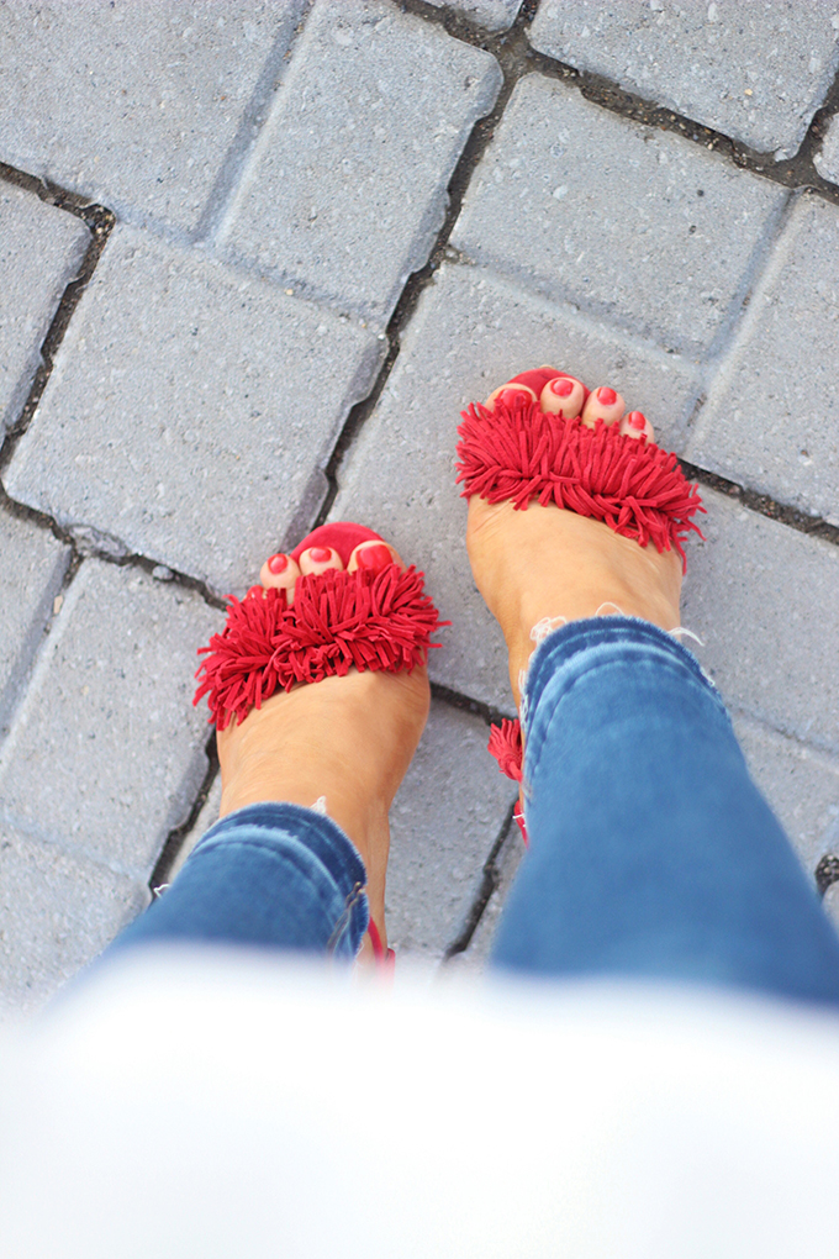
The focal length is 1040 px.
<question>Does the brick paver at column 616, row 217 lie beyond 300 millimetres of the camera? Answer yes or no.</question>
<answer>yes</answer>
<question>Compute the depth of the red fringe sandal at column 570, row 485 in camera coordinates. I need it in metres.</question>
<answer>around 0.51 metres</answer>
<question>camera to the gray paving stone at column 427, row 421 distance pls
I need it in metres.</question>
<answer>around 0.53 metres</answer>
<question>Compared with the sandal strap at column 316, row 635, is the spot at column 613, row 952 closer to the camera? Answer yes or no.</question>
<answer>yes</answer>
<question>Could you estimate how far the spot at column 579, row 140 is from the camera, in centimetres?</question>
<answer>around 52 centimetres</answer>
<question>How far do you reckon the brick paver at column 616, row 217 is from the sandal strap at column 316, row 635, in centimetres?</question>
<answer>around 26 centimetres</answer>
